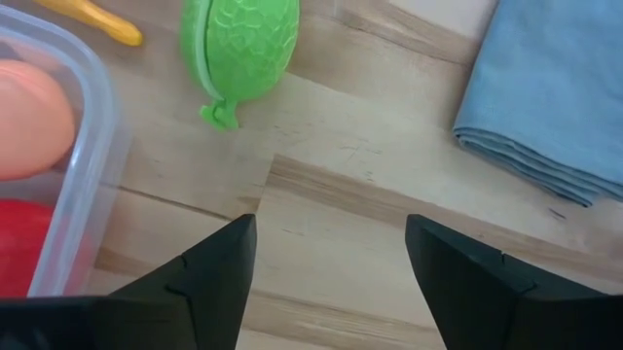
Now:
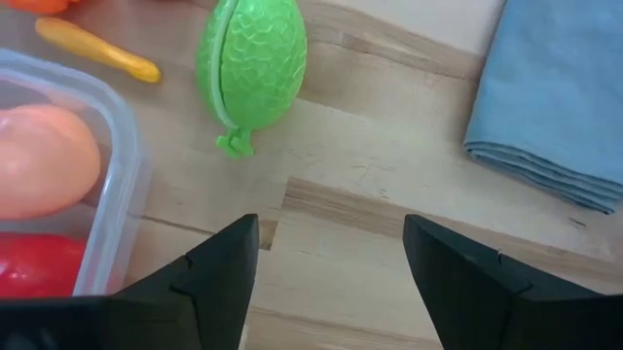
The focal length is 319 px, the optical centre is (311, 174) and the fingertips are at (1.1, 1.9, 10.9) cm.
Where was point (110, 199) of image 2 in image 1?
[80, 167]
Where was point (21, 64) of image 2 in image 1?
out of view
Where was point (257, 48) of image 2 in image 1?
[246, 13]
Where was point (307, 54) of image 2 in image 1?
[299, 25]
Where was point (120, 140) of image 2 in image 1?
[93, 104]
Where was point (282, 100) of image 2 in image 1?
[271, 72]
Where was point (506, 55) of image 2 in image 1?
[503, 43]
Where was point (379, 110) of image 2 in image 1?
[370, 90]
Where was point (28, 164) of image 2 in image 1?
out of view
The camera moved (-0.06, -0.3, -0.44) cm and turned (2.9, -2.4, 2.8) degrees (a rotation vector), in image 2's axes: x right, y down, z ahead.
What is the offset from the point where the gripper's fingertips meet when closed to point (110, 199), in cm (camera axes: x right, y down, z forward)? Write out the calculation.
In image 1: (80, 167)
Lens distortion: small
Without the rotation = (80, 167) rotated by (-2.9, 2.4, -2.8) degrees = (100, 194)
Disparity in x = 100 − 110 = -10 px
Pixels from centre = 100 − 311 = -211 px
Depth = (focal length × move right − pixels from centre × move ahead) / disparity = (319 × (-0.06) − (-211) × (-0.44)) / (-10) = (-19.14 − 92.84) / (-10) = -111.98 / (-10) = 11.2 cm
Right of the camera = (x − centre x) × depth / focal length = (110 − 311) × 11.2 / 319 = -7.1 cm
Down from the camera = (y − centre y) × depth / focal length = (199 − 174) × 11.2 / 319 = 0.9 cm
From the fingertips = (right, down, depth) − fingertips = (-7.1, 0.9, 11.2) − (1.1, 1.9, 10.9) = (-8.2, -1.0, 0.3) cm
Between the fingers? no
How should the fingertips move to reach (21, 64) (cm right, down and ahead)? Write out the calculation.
In image 1: out of view, so can't triangulate
Estimated depth ≈ 10.5 cm
Right of the camera = (x − centre x) × depth / focal length = (21 − 311) × 10.5 / 319 = -9.5 cm
Down from the camera = (y − centre y) × depth / focal length = (64 − 174) × 10.5 / 319 = -3.6 cm
From the fingertips = (right, down, depth) − fingertips = (-9.5, -3.6, 10.5) − (1.1, 1.9, 10.9) = (-10.6, -5.5, -0.4) cm
Between the fingers? no
